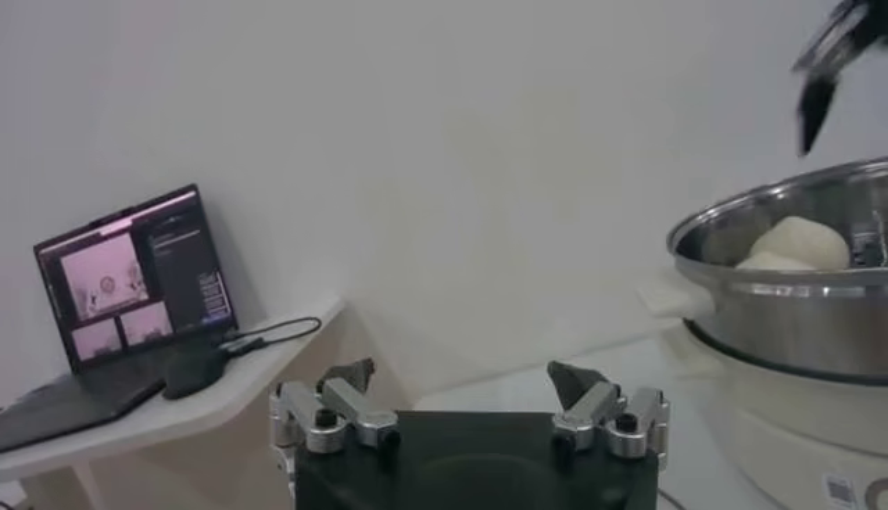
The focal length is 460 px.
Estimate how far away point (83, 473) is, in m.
0.87
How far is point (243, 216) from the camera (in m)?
0.75
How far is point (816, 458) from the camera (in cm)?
31.9
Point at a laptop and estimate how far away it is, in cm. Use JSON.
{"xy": [133, 282], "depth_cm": 76.4}
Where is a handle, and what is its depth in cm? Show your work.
Position in the image: (673, 297)
Edges: (637, 293), (711, 293)
Size in the image = 711 - 637 = 74 px
Physical size ≈ 5.7 cm
Depth = focal length × physical size / size in the image = 460 × 5.7 / 74 = 35.4 cm
